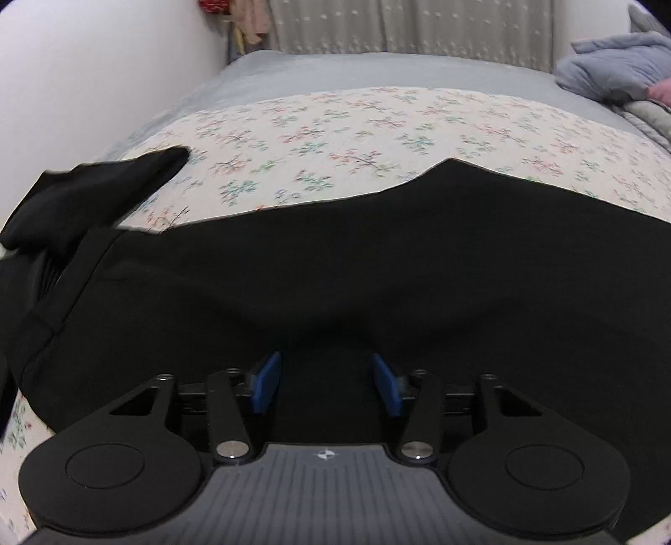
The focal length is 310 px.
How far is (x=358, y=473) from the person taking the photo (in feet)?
0.18

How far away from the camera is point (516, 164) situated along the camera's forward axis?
0.888 ft

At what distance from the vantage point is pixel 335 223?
20.8 centimetres

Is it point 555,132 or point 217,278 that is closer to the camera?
point 217,278

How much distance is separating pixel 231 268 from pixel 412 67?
844 millimetres

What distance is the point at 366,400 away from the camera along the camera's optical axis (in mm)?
133

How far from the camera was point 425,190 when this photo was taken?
0.738 ft

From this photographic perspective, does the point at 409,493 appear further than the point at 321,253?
No

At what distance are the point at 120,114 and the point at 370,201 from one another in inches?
59.77

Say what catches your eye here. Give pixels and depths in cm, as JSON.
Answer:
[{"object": "pants", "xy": [336, 272], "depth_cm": 18.0}]

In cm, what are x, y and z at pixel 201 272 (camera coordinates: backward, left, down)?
(-19.6, 8.1, -1.0)

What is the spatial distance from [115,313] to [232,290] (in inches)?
3.51

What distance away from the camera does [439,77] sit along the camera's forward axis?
59.4cm

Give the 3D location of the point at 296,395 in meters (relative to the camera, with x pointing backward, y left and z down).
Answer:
(-0.139, 0.013, 0.050)

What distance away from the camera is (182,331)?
165mm

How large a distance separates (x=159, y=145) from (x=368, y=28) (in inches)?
74.11

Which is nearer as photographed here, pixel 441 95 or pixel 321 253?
pixel 321 253

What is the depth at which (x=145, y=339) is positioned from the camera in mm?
163
